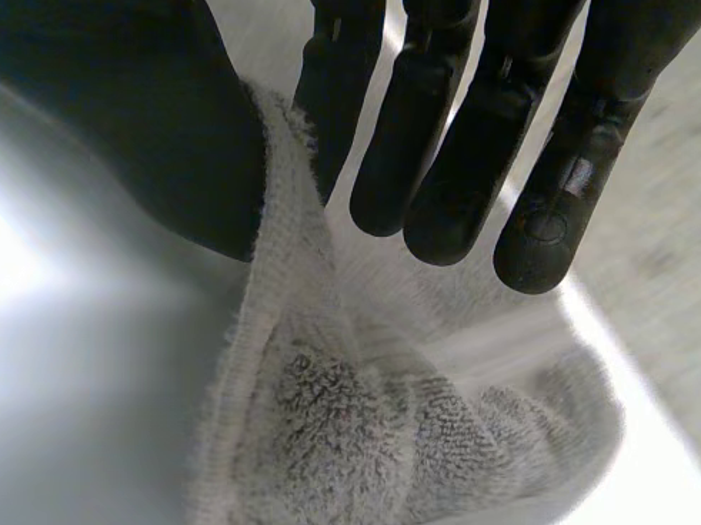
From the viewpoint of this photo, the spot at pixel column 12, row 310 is 16.6 centimeters away.
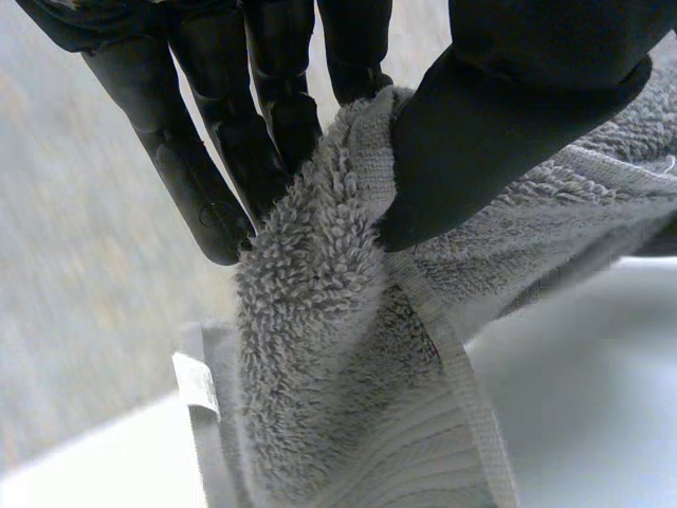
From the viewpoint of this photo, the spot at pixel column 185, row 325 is 59.4 centimeters away.
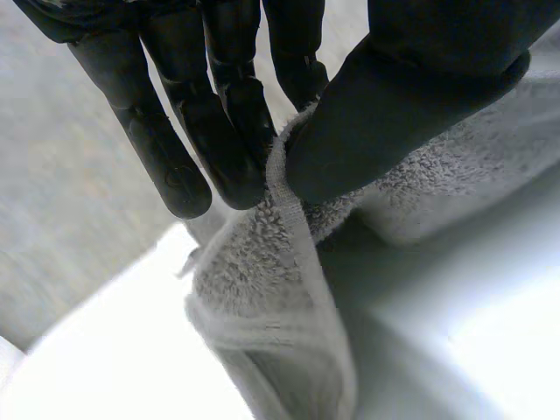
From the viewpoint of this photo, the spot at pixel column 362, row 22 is 68.3 centimeters away.
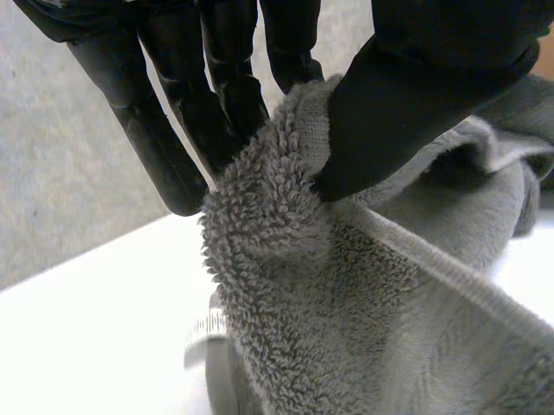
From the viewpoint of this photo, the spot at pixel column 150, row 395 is 32.7 centimeters away.
